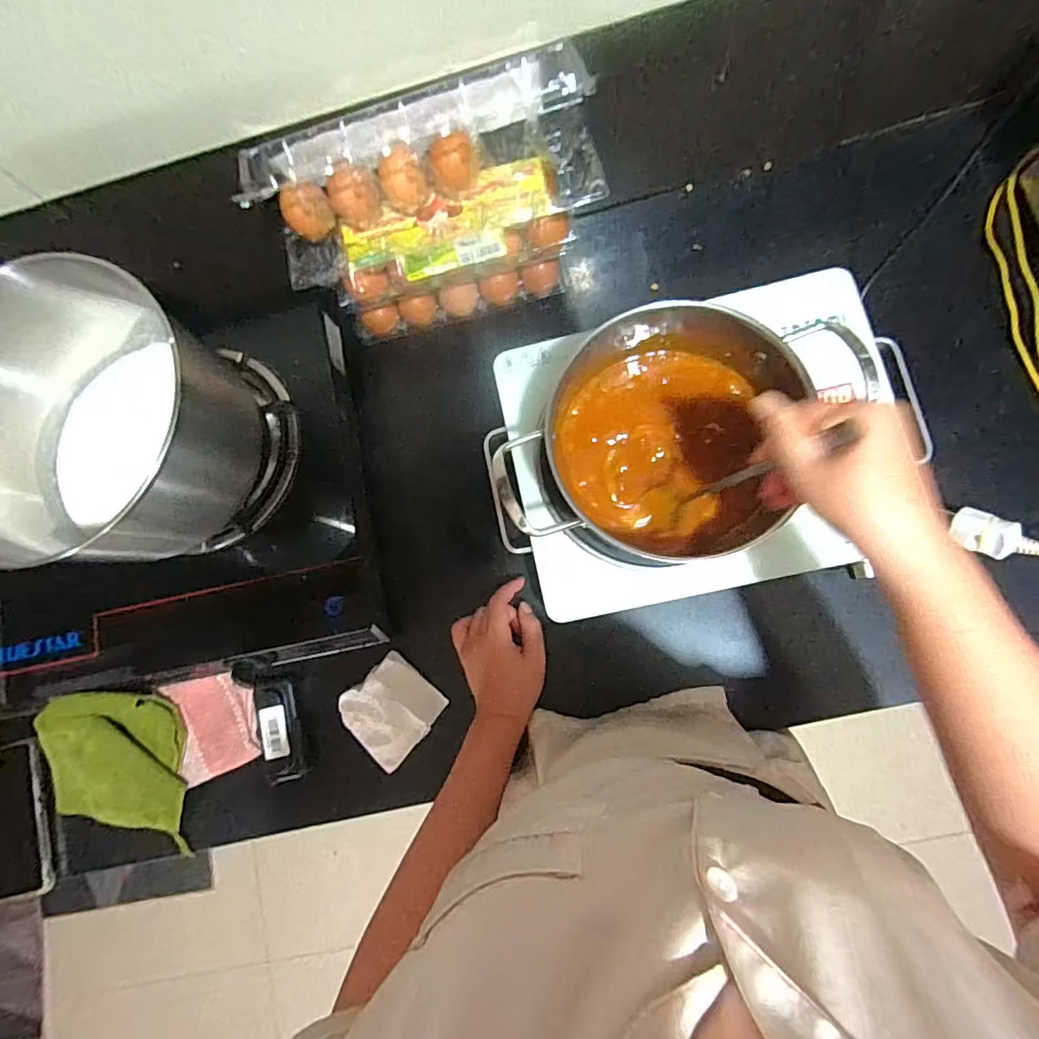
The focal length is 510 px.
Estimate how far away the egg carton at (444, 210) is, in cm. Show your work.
Opposite edges: (234, 199), (592, 76)
True size ≈ 35.4 cm
Size in the image = √((592 - 234)² + (199 - 76)²) = 379 px
Depth = focal length · true size / size in the image = 510 · 35.4 / 379 = 47.6 cm
